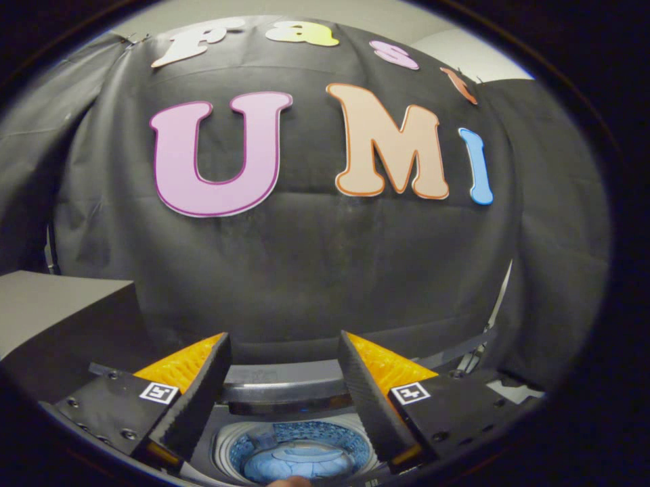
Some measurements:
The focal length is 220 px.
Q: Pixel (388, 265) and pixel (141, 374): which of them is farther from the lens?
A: pixel (388, 265)
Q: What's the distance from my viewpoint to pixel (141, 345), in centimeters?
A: 17.8 centimeters
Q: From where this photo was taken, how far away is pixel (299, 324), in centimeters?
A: 46.0 centimeters
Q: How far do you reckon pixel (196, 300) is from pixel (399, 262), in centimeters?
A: 46.1 centimeters
